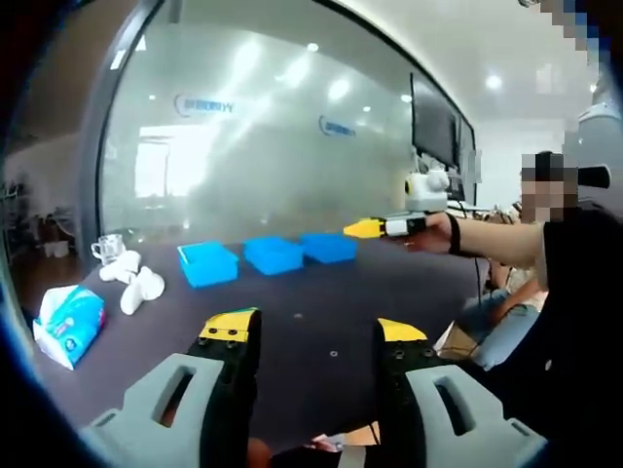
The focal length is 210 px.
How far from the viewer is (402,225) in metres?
0.303

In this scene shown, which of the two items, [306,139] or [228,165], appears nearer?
[228,165]

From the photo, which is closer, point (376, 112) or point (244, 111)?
point (244, 111)

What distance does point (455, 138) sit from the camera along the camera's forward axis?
3.263 ft

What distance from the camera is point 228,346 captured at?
7.0 centimetres

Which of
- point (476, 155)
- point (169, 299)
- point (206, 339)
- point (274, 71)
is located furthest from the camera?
point (476, 155)

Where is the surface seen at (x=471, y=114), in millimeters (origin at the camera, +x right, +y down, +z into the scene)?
(2310, -1683, 2103)

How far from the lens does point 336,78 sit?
884mm

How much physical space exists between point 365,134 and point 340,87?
0.299 metres

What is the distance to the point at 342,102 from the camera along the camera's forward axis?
92.9 centimetres

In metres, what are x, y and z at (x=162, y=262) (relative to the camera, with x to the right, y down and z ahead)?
(-0.457, 0.105, 0.474)

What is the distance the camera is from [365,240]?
2.956ft

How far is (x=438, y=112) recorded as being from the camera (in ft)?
2.704

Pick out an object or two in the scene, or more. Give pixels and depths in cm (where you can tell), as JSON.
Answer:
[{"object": "tabletop", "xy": [333, 353], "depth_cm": 22.1}, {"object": "frosted glass wall", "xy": [273, 136]}, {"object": "tissue pack", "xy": [68, 324]}, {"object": "dark table", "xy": [321, 292], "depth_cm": 39.5}]

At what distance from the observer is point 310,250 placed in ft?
2.053

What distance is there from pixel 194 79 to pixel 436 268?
1071mm

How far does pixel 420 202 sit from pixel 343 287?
0.234 metres

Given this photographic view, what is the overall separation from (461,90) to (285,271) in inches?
111.41
